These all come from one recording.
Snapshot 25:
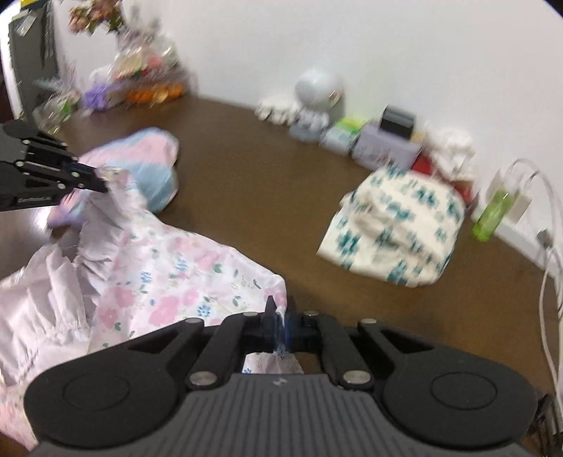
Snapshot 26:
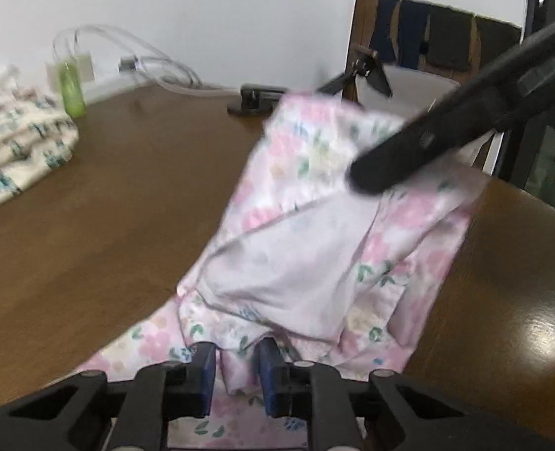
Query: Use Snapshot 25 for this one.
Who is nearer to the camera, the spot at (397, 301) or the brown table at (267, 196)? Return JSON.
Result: {"result": "spot at (397, 301)"}
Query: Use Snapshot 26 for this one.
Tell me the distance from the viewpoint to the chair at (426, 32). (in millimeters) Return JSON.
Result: {"result_mm": 685}
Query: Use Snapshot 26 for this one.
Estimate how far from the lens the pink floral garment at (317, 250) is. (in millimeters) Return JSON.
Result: {"result_mm": 149}
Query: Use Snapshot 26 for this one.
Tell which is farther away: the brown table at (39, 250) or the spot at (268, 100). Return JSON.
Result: {"result": "spot at (268, 100)"}
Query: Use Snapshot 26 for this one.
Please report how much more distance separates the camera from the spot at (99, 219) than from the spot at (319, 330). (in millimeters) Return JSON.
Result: {"result_mm": 120}
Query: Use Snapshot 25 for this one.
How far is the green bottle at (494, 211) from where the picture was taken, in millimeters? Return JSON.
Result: {"result_mm": 284}
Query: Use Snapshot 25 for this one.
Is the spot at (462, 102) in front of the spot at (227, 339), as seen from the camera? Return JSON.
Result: {"result": false}
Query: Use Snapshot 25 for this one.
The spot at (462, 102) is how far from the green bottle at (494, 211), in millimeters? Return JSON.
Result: {"result_mm": 178}
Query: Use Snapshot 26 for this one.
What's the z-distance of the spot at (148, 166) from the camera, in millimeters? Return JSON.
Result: {"result_mm": 333}
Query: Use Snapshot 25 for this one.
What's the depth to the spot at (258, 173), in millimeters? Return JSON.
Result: {"result_mm": 377}
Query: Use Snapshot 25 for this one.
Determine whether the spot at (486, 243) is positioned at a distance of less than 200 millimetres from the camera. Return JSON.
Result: {"result": false}
